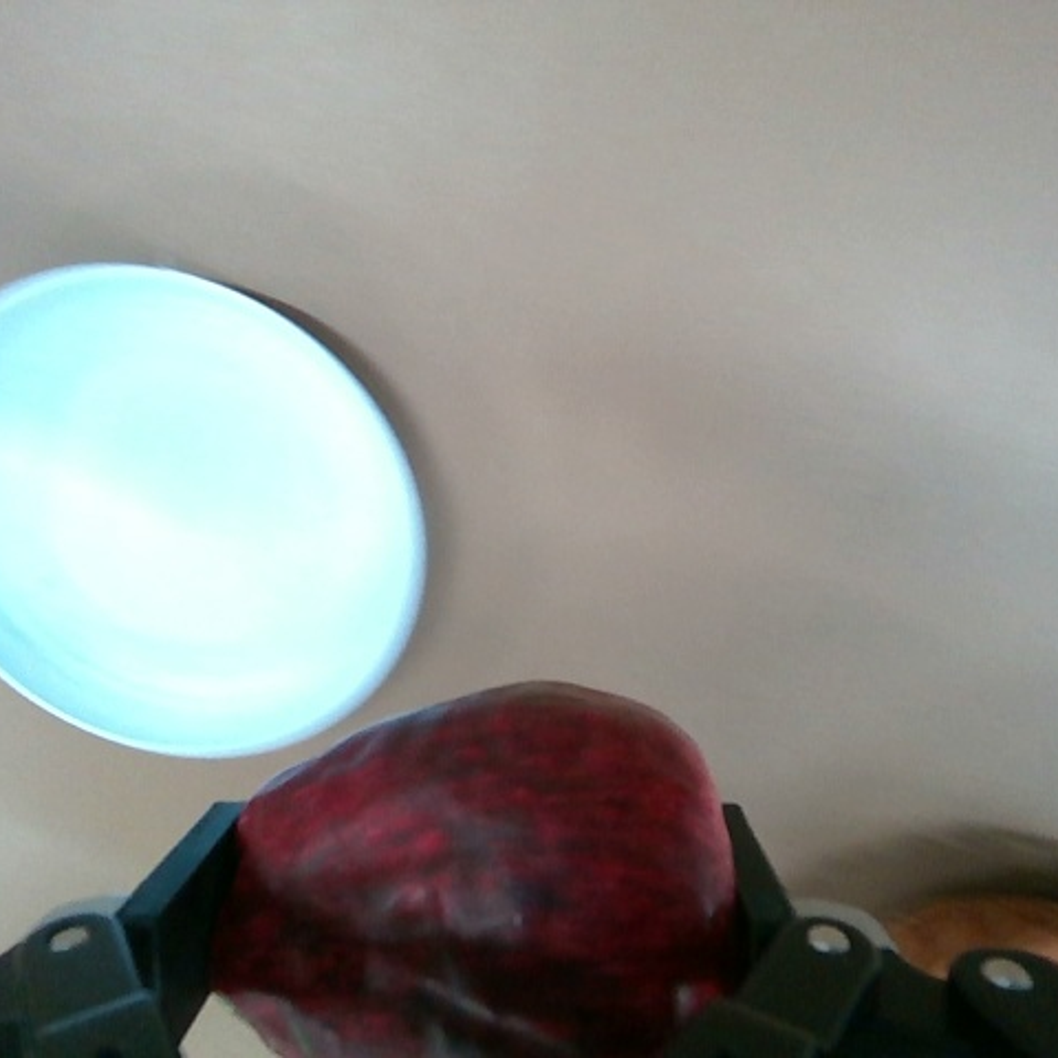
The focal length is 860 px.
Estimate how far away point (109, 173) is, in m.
0.30
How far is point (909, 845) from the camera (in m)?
0.41
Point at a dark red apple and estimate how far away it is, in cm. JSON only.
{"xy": [494, 876], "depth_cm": 11.4}
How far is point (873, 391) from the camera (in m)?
0.33
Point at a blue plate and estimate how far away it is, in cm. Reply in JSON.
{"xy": [162, 519], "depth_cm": 34.7}
